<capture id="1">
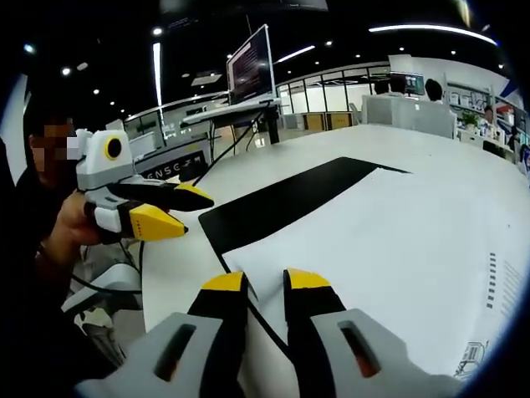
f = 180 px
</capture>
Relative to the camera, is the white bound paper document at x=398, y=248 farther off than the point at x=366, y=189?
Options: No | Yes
No
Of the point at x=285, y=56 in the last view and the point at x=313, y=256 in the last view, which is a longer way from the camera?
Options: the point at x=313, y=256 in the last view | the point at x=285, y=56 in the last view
the point at x=285, y=56 in the last view
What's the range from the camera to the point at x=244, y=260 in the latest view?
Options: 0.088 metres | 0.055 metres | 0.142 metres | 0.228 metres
0.142 metres
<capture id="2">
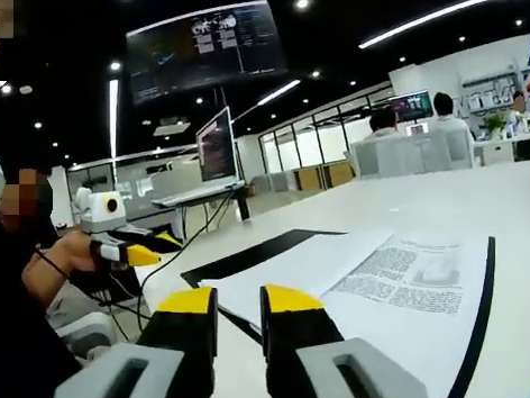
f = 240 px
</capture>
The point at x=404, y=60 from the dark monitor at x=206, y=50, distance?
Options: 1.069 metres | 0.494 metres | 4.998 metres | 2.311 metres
4.998 metres
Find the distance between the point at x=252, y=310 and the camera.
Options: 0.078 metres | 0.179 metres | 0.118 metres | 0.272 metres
0.272 metres
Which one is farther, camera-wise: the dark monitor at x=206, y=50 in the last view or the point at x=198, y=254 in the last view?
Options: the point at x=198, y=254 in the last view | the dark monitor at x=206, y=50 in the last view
the dark monitor at x=206, y=50 in the last view
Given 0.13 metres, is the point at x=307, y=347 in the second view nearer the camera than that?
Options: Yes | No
Yes
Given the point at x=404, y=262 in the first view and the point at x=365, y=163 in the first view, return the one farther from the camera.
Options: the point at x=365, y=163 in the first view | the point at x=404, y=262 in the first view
the point at x=365, y=163 in the first view
